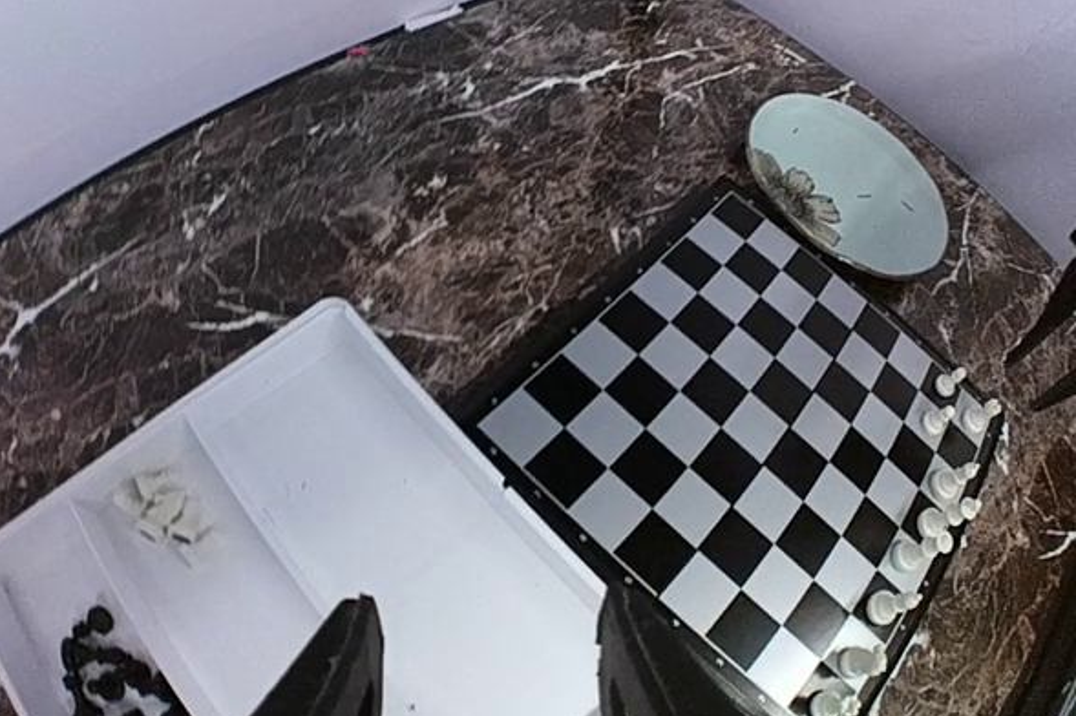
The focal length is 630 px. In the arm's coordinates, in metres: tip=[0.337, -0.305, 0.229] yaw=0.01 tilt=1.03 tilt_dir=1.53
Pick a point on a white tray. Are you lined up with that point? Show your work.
White tray: at (338, 488)
Going straight down, the gripper lands at: (455, 659)
Gap right in the image ~ -0.061 m
Gap up in the image ~ 0.087 m
Image right, in the arm's axes = (cos(yaw), sin(yaw)) = (cos(0.01), sin(0.01)) = (1.000, 0.010)
Image up, in the arm's axes = (-sin(yaw), cos(yaw)) = (-0.010, 1.000)
Move = gap right * image right + gap up * image up = -0.061 * (1.000, 0.010) + 0.087 * (-0.010, 1.000) = (-0.062, 0.086) m
New position = tip + move = (0.337, -0.305) + (-0.062, 0.086) = (0.275, -0.219) m
Length of the move = sqrt((-0.062)**2 + 0.086**2) = 0.106 m
Lined up (within 0.02 m)? 0.106 >= 0.02, so no
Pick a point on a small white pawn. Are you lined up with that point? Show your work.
Small white pawn: at (949, 380)
Going straight down, the gripper lands at: (455, 659)
Gap right in the image ~ 0.326 m
Gap up in the image ~ 0.133 m
Image right, in the arm's axes = (cos(yaw), sin(yaw)) = (cos(0.01), sin(0.01)) = (1.000, 0.010)
Image up, in the arm's axes = (-sin(yaw), cos(yaw)) = (-0.010, 1.000)
Move = gap right * image right + gap up * image up = 0.326 * (1.000, 0.010) + 0.133 * (-0.010, 1.000) = (0.325, 0.136) m
New position = tip + move = (0.337, -0.305) + (0.325, 0.136) = (0.662, -0.169) m
Length of the move = sqrt(0.325**2 + 0.136**2) = 0.352 m
Lined up (within 0.02 m)? 0.352 >= 0.02, so no
